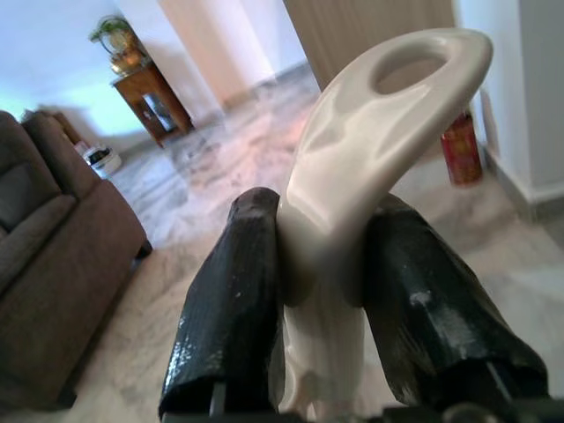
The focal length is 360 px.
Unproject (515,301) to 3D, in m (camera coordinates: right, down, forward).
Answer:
(0.545, 0.224, 0.823)

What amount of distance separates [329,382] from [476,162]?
1.186m

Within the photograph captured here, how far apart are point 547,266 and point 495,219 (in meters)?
0.189

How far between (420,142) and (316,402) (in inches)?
2.97

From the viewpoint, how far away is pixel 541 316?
786 mm

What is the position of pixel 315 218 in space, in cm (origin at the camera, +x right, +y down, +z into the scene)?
(0.6, 0.2, 6.8)

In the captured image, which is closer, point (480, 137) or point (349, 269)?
point (349, 269)

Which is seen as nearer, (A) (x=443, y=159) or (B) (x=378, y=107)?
(B) (x=378, y=107)

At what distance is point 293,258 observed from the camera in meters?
0.074

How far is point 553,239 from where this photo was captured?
882 mm

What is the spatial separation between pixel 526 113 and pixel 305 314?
92.6 centimetres

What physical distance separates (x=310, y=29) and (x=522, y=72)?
608 mm

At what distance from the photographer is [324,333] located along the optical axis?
0.085 meters

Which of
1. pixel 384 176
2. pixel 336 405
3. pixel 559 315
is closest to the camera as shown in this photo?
pixel 384 176

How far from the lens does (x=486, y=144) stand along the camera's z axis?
1.110m

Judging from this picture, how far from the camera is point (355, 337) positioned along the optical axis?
0.299 feet

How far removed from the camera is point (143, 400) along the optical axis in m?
1.093

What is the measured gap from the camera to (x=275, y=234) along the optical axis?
7.3 centimetres

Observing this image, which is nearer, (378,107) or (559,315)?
(378,107)

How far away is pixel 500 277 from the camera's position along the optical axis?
872mm

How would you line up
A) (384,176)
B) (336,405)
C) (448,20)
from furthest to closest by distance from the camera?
(448,20) → (336,405) → (384,176)

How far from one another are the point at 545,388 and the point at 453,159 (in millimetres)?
1153

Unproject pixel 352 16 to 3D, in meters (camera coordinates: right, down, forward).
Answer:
(0.215, -0.572, 1.066)
